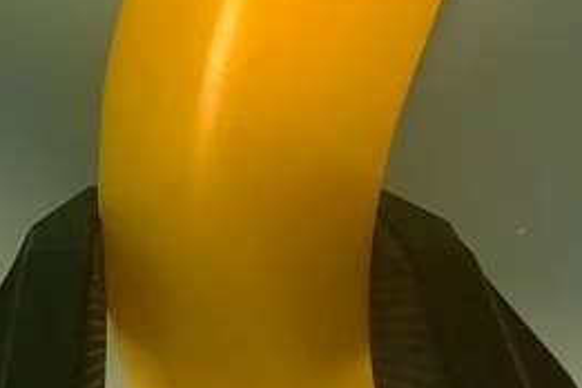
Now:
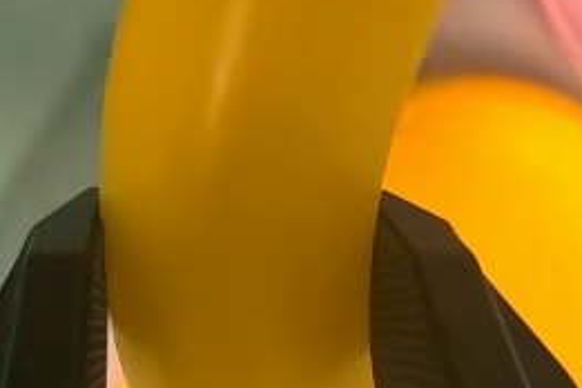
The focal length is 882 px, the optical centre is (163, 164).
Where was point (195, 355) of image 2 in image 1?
moved
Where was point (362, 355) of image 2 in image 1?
moved
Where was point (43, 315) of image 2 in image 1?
on the gripper
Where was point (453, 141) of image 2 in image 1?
out of view
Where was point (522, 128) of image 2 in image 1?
out of view
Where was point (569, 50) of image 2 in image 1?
out of view
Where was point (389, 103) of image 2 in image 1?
moved
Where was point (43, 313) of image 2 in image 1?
on the gripper
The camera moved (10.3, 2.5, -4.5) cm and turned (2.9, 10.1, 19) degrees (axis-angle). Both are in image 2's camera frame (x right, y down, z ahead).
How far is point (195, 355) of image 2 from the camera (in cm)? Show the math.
In image 1: it moved, so can't triangulate
Estimated depth ≈ 11.2 cm
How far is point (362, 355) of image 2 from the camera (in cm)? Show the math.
In image 1: it moved, so can't triangulate
Estimated depth ≈ 11.9 cm
